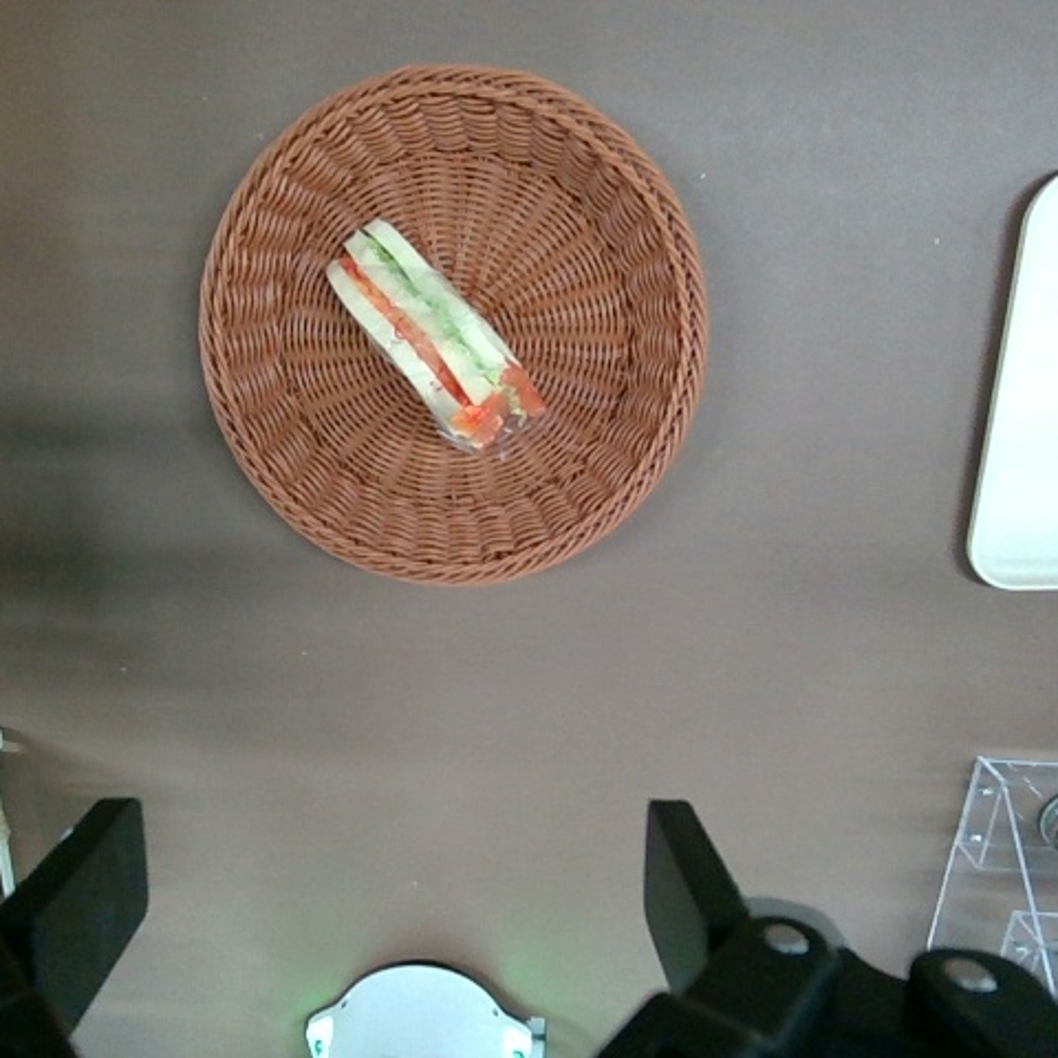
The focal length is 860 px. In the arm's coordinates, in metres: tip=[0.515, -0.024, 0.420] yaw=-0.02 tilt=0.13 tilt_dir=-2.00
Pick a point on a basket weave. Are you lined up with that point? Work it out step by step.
Basket weave: pixel (521, 192)
Going straight down, the gripper lands at: (474, 448)
Error right in the image ≈ 0.029 m
Error up in the image ≈ 0.154 m
Image right, in the arm's axes = (cos(yaw), sin(yaw)) = (cos(-0.02), sin(-0.02)) = (1.000, -0.020)
Image up, in the arm's axes = (-sin(yaw), cos(yaw)) = (0.020, 1.000)
Move = error right × image right + error up × image up = 0.029 × (1.000, -0.020) + 0.154 × (0.020, 1.000) = (0.032, 0.153) m
Target = tip + move = (0.515, -0.024) + (0.032, 0.153) = (0.547, 0.129) m
Distance to move = √(0.032² + 0.153²) = 0.156 m
Lined up (within 0.02 m)? 0.156 ≥ 0.02, so no
